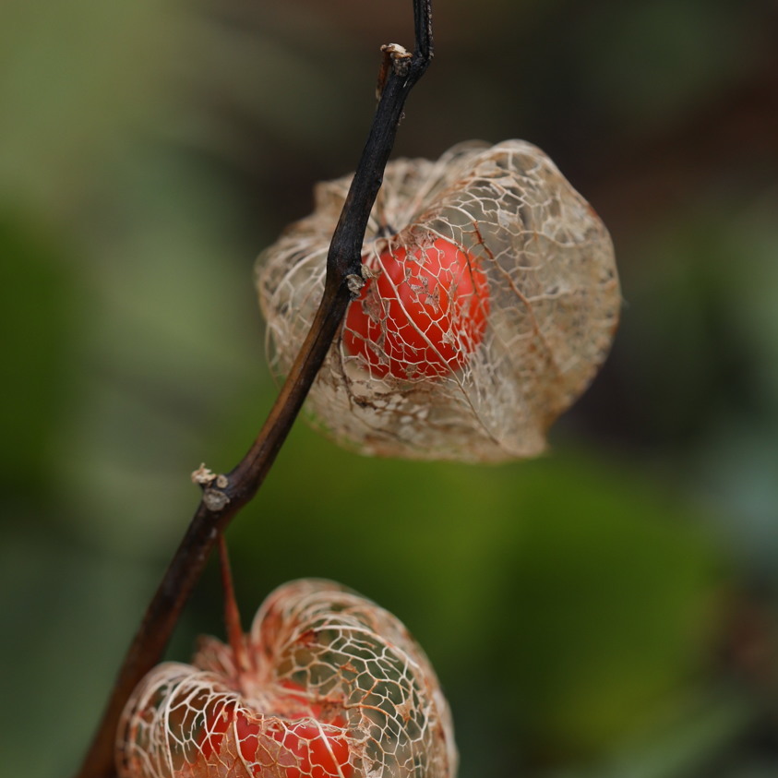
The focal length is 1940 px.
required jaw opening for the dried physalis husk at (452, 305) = 4.0 centimeters
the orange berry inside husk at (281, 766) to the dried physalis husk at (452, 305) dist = 5.2 centimeters
